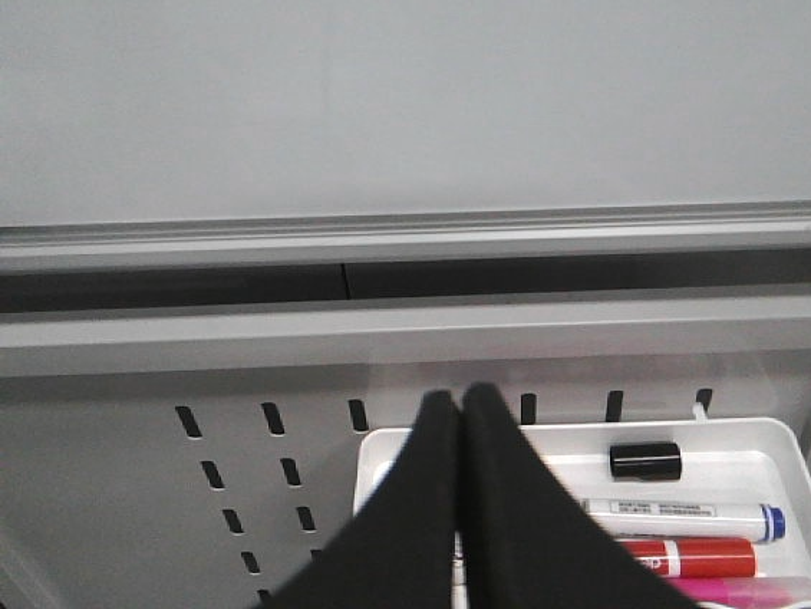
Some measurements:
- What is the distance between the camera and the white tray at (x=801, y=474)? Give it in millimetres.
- About 308 millimetres
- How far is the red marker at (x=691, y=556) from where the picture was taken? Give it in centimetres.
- About 28.4 centimetres
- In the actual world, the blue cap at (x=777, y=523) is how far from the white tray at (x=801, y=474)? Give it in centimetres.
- About 2.5 centimetres
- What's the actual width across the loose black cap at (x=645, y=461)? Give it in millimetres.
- About 19 millimetres
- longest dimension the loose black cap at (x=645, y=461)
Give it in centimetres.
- About 3.2 centimetres
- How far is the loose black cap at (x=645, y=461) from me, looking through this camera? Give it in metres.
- About 0.319 metres
